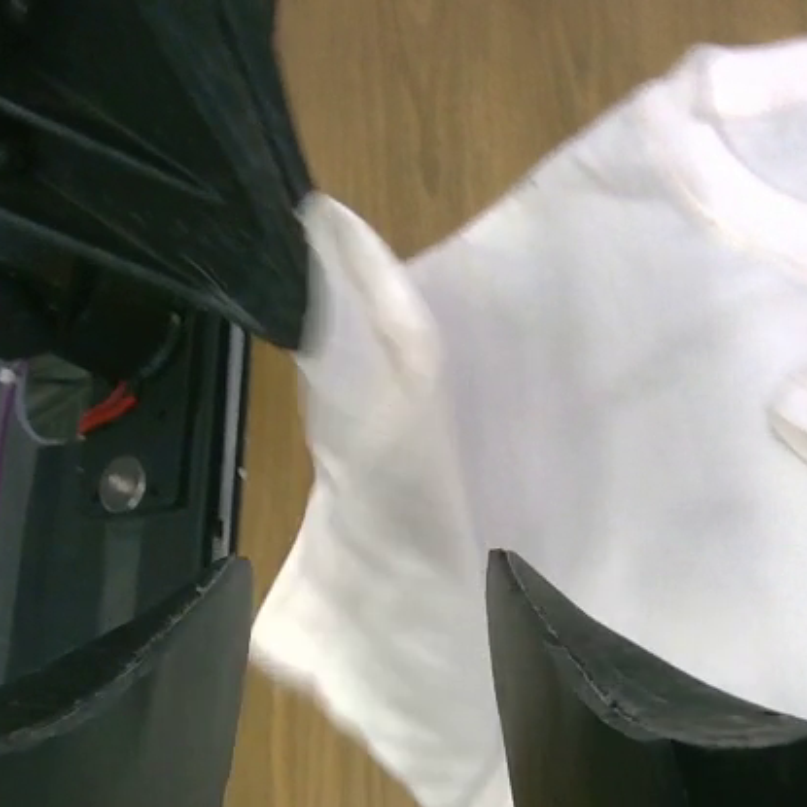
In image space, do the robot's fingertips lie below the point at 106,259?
Yes.

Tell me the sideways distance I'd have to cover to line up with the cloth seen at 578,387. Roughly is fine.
Right by 77 millimetres.

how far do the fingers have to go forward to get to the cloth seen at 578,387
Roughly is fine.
136 millimetres.

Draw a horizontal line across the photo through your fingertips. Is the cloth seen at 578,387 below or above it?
Above.

